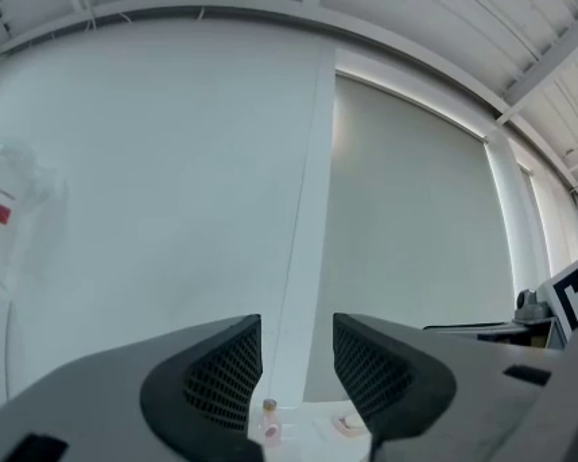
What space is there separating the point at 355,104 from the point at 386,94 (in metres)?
0.37

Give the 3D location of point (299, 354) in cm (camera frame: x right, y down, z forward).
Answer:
(2.8, 34.9, 52.7)

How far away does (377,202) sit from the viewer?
3.078 ft

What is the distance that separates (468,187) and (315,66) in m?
1.30

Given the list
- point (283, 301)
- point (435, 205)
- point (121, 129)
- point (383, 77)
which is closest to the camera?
point (283, 301)

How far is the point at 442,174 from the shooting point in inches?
43.20

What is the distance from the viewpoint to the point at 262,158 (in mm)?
700

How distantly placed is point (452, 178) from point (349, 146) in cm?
78.4

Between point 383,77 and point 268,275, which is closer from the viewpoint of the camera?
point 268,275

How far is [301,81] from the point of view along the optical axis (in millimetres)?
876

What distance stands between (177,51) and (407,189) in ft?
5.03

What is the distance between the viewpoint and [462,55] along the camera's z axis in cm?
99.4

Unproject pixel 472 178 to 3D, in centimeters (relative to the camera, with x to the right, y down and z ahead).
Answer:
(136.6, -37.4, 116.1)

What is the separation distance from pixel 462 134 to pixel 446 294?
56.46 inches

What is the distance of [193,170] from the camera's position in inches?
25.29

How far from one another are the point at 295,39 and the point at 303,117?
2.615 ft

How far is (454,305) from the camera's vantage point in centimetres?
86.0

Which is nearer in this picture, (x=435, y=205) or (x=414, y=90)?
(x=435, y=205)

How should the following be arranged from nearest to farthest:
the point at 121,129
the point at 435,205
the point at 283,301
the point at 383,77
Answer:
the point at 283,301 < the point at 121,129 < the point at 435,205 < the point at 383,77

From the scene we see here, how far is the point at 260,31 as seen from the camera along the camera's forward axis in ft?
3.27

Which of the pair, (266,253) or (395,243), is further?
(395,243)

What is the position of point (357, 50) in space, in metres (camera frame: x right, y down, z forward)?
(0.477, -1.275, 1.080)

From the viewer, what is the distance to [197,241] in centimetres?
57.8
